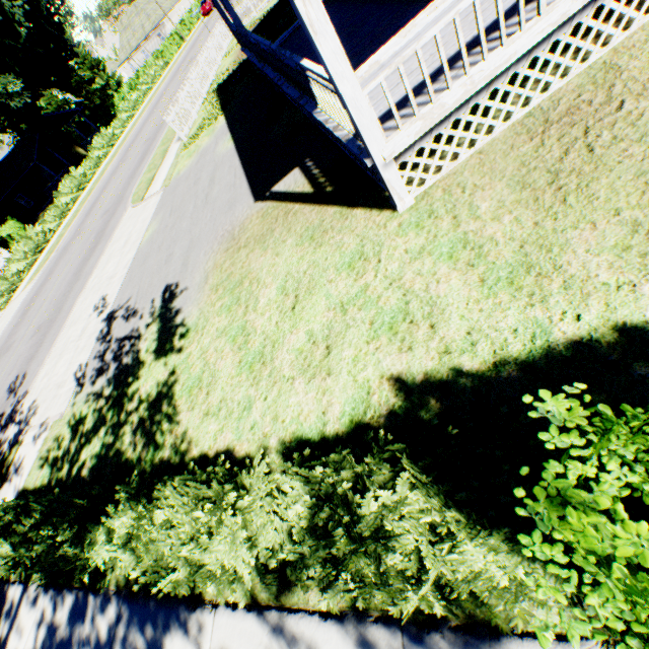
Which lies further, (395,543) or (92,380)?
(92,380)

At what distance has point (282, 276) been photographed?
20.5 ft

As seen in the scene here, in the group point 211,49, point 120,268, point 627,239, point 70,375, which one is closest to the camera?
point 627,239

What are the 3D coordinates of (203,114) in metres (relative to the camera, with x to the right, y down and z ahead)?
(-6.48, -11.25, 17.34)

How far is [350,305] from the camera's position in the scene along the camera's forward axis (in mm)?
4938

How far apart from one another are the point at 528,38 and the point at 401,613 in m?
6.50

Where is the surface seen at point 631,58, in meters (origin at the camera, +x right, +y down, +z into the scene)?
(4.12, -3.57, 4.36)

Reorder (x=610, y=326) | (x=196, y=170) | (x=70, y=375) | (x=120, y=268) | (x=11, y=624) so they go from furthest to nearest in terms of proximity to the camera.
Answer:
(x=196, y=170), (x=120, y=268), (x=70, y=375), (x=11, y=624), (x=610, y=326)

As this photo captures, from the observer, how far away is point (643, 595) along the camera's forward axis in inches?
41.1

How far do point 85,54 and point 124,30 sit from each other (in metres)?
30.2

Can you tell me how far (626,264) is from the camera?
10.5 feet

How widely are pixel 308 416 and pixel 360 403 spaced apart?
778 mm

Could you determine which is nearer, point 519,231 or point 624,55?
point 519,231

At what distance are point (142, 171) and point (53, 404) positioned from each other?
14.9 metres

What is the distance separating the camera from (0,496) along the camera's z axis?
26.3ft

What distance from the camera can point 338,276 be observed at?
5402mm

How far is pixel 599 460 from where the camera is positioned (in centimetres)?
264

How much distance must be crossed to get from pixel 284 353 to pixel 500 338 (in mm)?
3075

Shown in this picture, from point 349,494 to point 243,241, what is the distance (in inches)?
253

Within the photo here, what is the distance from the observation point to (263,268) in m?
6.77

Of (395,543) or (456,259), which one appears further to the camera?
(456,259)

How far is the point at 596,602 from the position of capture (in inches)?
46.5

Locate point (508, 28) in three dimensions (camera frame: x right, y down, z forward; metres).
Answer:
(2.59, -4.15, 4.56)
